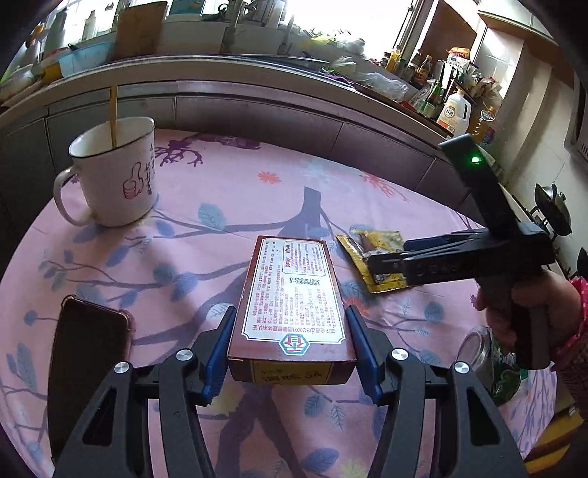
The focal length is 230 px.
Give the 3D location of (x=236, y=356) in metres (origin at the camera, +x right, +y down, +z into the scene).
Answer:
(-0.022, 0.043, 0.085)

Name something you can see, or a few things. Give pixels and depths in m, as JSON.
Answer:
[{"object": "red-brown box", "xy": [291, 302], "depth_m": 0.114}, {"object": "sachet", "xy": [363, 268], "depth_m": 0.222}]

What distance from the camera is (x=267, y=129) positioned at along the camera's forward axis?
0.445 meters

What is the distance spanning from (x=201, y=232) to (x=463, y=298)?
344 mm

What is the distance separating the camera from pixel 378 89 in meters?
0.754

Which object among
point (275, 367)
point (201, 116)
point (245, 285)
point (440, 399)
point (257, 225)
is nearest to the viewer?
point (440, 399)

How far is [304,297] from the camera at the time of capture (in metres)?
0.117

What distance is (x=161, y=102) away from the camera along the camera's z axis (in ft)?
1.083

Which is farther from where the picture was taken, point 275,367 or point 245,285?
point 245,285

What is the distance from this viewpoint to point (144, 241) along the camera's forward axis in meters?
0.178

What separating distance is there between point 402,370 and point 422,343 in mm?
162

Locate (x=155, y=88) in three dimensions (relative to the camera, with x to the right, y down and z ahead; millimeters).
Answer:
(-273, -331, 302)

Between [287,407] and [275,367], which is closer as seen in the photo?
[275,367]

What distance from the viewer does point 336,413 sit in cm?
13.3

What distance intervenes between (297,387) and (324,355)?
0.248ft

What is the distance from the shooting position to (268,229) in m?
0.230

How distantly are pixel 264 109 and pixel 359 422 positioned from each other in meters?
0.526

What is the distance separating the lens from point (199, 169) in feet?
0.900
